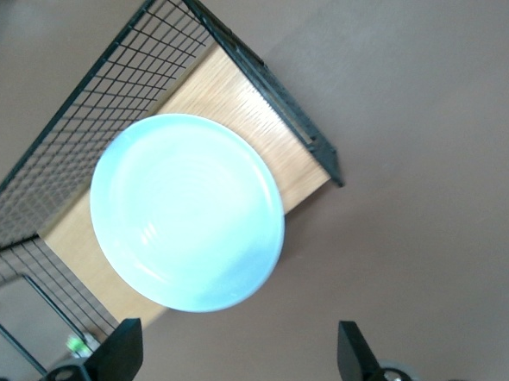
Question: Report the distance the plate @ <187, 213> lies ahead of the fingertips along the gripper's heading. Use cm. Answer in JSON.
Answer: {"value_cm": 16.4}

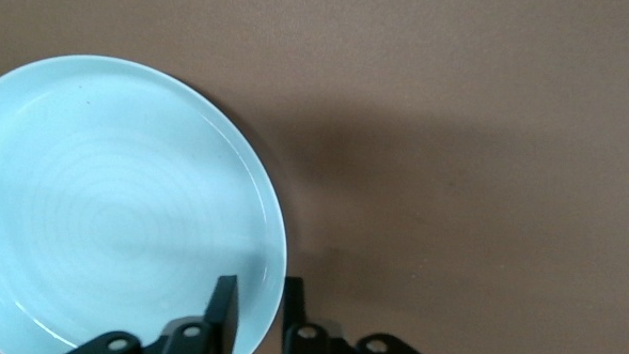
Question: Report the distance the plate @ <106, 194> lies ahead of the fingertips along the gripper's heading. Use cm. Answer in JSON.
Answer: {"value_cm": 4.7}

